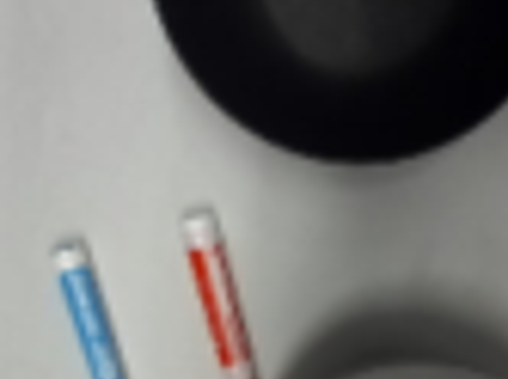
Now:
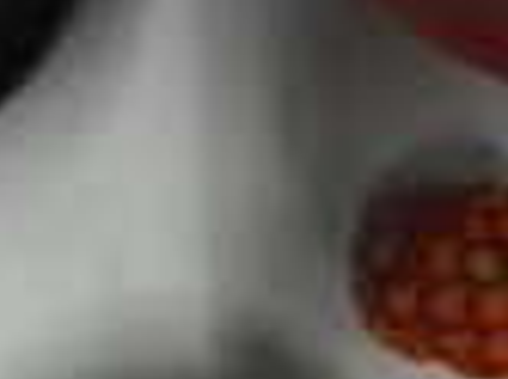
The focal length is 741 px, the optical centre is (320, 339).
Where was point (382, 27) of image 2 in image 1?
out of view
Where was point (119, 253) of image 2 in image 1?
[433, 248]
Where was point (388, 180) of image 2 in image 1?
out of view
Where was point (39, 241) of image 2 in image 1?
[380, 229]
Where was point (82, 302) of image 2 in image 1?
[396, 277]
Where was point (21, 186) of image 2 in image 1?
[380, 189]
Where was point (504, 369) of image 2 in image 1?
out of view
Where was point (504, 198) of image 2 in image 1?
out of view
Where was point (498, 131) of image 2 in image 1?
out of view
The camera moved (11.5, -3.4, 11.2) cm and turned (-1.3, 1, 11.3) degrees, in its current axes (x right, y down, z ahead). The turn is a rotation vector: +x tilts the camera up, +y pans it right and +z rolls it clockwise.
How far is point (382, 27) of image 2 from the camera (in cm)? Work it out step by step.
Match in image 1: out of view, so can't triangulate
Estimated depth ≈ 25.0 cm
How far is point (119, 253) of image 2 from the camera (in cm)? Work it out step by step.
Match in image 1: (433, 248)
Lens distortion: small
Without the rotation = (433, 248) rotated by (1.3, -1, -11.3) degrees = (399, 212)
Shift in x = 399 - 119 = 280 px
Pixels from centre = 399 - 320 = 79 px
Depth = (focal length * move right - pixels from centre * move ahead) / shift = (741 * 11.5 - 79 * 11.2) / 280 = (8521.5 - 884.8) / 280 = 7636.7 / 280 = 27.3 cm
